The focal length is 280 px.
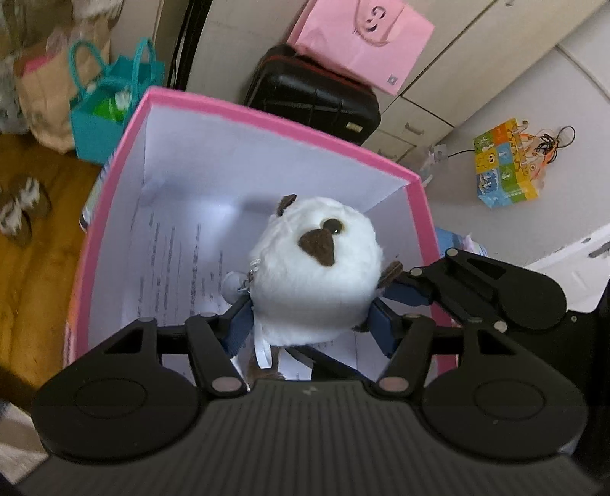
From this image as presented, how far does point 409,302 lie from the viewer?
15.6 cm

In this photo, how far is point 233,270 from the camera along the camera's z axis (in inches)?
8.57

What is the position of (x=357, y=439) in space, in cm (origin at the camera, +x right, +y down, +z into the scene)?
(0.9, 3.8, 4.3)

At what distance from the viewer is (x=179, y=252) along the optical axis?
0.201m

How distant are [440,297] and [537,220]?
0.846 m

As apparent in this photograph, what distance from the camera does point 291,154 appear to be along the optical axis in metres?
0.183

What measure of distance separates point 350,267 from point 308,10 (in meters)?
0.677

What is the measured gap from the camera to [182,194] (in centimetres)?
21.3

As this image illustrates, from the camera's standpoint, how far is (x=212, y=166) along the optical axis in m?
0.190

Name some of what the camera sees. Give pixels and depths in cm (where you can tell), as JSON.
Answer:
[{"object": "pink bag", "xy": [362, 42], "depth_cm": 57.8}, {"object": "open pink box", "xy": [236, 111], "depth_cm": 14.9}, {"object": "teal bag", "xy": [111, 115]}, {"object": "white plush", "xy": [315, 267], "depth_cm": 12.4}, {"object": "black suitcase", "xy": [313, 95], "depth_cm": 63.7}]

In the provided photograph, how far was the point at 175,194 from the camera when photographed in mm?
211

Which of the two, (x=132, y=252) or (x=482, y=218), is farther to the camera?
(x=482, y=218)

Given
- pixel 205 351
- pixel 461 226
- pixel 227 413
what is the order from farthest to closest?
1. pixel 461 226
2. pixel 205 351
3. pixel 227 413

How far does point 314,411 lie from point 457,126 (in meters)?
1.266

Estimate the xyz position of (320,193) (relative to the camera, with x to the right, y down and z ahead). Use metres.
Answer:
(0.010, -0.033, 0.223)

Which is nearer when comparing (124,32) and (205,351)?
(205,351)

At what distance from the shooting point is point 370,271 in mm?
130

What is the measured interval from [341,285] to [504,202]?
900 mm
